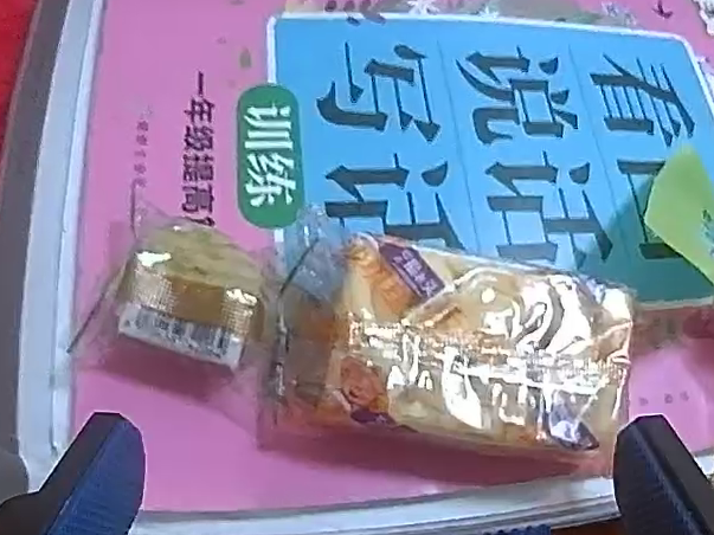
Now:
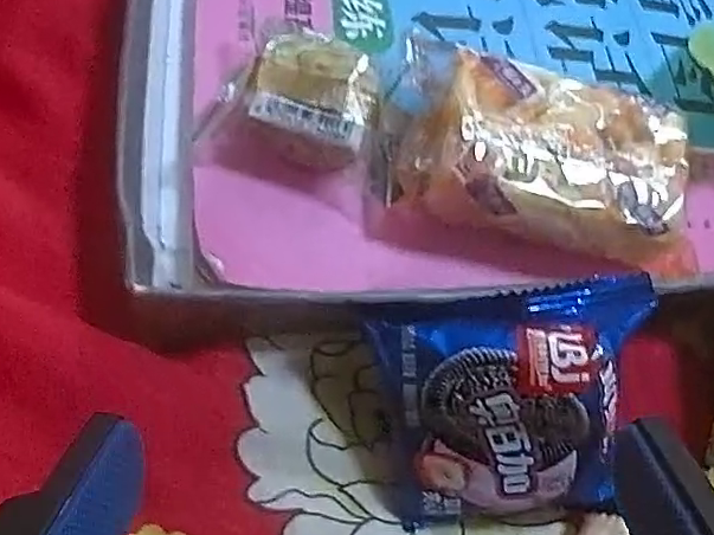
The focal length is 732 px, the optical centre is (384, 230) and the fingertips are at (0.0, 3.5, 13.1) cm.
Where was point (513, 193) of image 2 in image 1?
[407, 417]
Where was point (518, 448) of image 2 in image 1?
out of view
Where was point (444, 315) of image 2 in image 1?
out of view
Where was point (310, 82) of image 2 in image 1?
[184, 289]
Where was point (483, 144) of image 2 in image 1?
[374, 361]
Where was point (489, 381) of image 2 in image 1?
out of view
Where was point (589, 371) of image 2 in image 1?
out of view
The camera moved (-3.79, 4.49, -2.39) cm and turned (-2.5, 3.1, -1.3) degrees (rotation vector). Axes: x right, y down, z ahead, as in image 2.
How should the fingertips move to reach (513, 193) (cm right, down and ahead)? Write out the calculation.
Same point in image 1: (407, 417)
Lens distortion: small
Without the rotation = (407, 417) rotated by (2.5, -3.1, 1.3) degrees = (364, 383)
Parallax in y = 383 - 193 = 190 px
Pixels from centre = 383 - 230 = 153 px
Depth = (focal length × move down - pixels from centre × move ahead) / parallax = (732 × 4.49 - 153 × (-2.39)) / 190 = (3286.68 - (-365.67)) / 190 = 3652.35 / 190 = 19.2 cm
Right of the camera = (x - centre x) × depth / focal length = (513 - 384) × 19.2 / 732 = 3.4 cm
Down from the camera = (y - centre y) × depth / focal length = (193 - 230) × 19.2 / 732 = -1.0 cm
From the fingertips = (right, down, depth) - fingertips = (3.4, -1.0, 19.2) - (0.0, 3.5, 13.1) = (3.4, -4.5, 6.1) cm
If I closed now, would that point be between the fingertips? no
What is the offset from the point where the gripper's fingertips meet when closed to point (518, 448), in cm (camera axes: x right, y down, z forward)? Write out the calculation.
Same point in image 1: out of view, so can't triangulate
Depth ≈ 16.8 cm
Right of the camera ≈ 3.2 cm
Down from the camera ≈ 5.2 cm
From the fingertips = (right, down, depth) - fingertips = (3.2, 5.2, 16.8) - (0.0, 3.5, 13.1) = (3.2, 1.7, 3.7) cm
If I closed now, would that point be between the fingertips? no
